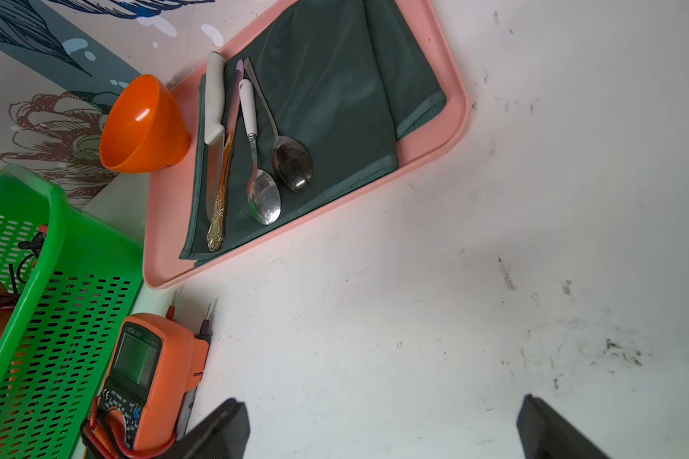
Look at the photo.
For the jaws to reach the pink tray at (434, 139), they need to travel 4.0 cm to the right, 6.1 cm up and 17.1 cm forward.
Of the orange multimeter and the green basket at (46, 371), the manipulator's fingertips sit nearer to the orange multimeter.
